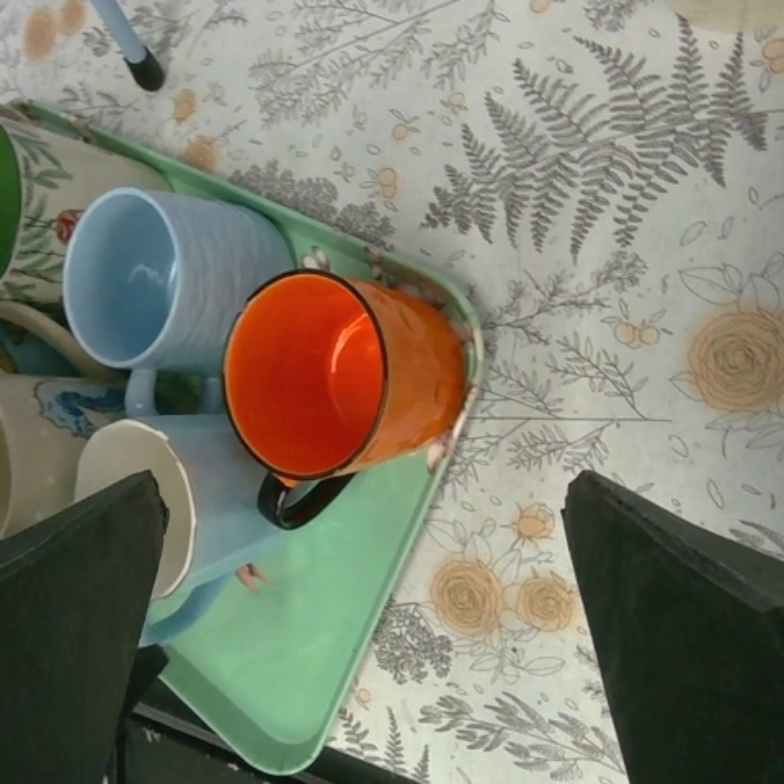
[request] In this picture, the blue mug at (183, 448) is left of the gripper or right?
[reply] Going by the photo, left.
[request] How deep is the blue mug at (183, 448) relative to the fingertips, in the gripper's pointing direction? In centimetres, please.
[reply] Approx. 10.0 cm.
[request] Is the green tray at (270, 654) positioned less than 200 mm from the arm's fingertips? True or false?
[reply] False.
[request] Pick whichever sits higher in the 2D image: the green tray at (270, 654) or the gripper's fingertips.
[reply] In the 2D image, the gripper's fingertips appear higher than the green tray at (270, 654).
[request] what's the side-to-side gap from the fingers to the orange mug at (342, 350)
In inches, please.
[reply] Roughly 0.5 in left.
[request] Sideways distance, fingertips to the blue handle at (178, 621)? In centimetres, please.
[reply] About 9.6 cm left.
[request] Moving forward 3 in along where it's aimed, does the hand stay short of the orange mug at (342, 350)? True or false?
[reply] True.
